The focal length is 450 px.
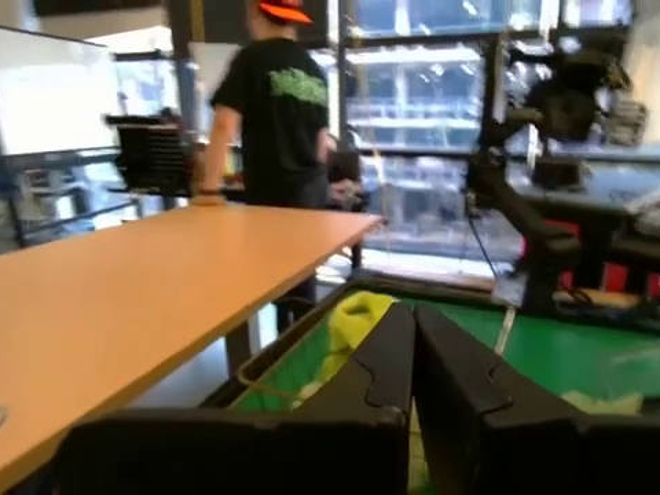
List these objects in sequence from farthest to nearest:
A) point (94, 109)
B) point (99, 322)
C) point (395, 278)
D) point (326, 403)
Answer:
point (94, 109) → point (395, 278) → point (99, 322) → point (326, 403)

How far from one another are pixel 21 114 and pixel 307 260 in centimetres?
369.1

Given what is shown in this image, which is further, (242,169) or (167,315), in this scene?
(242,169)

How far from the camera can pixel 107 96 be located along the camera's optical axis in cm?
417.7

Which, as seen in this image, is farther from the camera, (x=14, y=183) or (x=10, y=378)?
(x=14, y=183)

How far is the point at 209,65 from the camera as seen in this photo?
3.37 metres

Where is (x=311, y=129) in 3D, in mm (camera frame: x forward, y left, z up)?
(1646, 64, 430)

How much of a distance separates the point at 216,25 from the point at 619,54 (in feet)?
11.13

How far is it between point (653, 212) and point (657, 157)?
2396 millimetres

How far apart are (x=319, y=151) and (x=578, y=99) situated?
120.2 cm

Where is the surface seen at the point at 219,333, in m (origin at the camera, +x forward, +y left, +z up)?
(0.781, 0.189, -0.148)

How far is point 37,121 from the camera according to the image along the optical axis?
3.78 m

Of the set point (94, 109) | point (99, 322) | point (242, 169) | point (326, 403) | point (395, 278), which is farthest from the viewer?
point (94, 109)

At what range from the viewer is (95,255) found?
117.7 centimetres

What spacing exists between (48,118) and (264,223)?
3.35 m

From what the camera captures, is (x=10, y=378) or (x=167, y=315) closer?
(x=10, y=378)

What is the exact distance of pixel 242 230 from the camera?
1359 mm

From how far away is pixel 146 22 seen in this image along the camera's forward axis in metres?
3.85

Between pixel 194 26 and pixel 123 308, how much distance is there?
10.563ft

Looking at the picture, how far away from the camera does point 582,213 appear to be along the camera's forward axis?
3.361ft

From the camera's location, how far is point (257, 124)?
1589mm

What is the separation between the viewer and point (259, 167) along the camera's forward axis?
1.64 metres

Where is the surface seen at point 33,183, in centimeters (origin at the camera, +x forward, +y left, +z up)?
(379.8, 241.0, 52.1)
